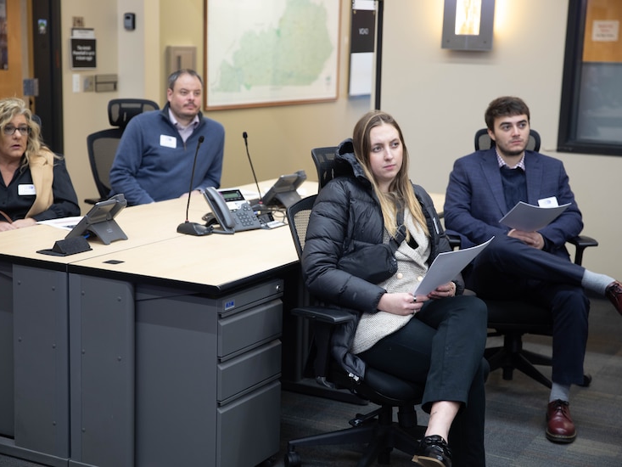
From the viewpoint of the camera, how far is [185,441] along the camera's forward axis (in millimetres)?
2745

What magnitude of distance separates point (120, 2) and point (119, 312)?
3937 mm

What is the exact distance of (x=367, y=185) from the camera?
289 centimetres

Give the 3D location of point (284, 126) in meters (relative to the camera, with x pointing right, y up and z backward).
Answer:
(-0.24, 0.99, -7.94)

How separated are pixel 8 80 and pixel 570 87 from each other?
3.77 meters

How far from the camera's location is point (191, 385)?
2.71m

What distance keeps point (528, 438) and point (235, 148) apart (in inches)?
177

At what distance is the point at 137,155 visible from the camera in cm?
458

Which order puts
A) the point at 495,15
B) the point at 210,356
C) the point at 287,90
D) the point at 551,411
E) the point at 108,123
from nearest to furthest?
the point at 210,356
the point at 551,411
the point at 495,15
the point at 108,123
the point at 287,90

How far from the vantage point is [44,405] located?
9.48 ft

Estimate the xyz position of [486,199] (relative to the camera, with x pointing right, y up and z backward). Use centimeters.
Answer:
(77, 15, -378)

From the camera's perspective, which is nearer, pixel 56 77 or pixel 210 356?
pixel 210 356

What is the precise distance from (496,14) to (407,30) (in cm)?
57

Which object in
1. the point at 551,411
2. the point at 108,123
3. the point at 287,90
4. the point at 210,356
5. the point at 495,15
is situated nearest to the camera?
the point at 210,356

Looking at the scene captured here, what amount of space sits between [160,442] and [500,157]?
1.98m

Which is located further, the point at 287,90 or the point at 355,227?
the point at 287,90

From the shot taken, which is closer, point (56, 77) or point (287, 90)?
point (56, 77)

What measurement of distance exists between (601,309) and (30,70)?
4063 mm

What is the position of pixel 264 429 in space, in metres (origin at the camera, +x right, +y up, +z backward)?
(-0.16, -0.66, -2.92)

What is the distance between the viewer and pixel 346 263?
2800 mm

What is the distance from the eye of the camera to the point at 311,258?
9.05 feet

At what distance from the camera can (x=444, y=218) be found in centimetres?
390

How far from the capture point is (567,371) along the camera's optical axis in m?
3.37
